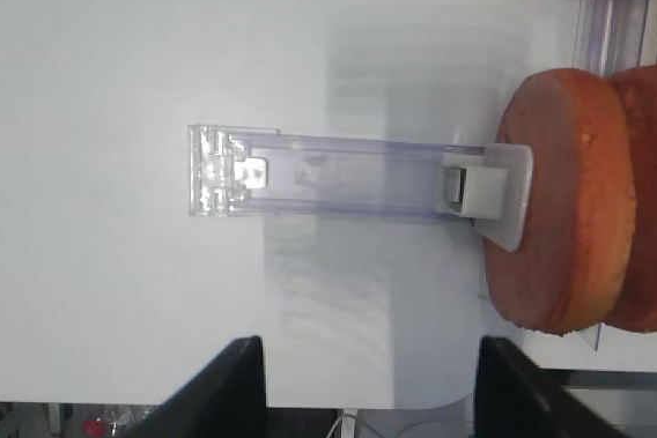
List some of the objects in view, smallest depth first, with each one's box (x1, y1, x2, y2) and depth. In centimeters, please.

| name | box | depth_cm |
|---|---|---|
| orange round sponge | [483, 69, 635, 334] | 16.7 |
| clear plastic slider | [189, 125, 533, 251] | 24.6 |

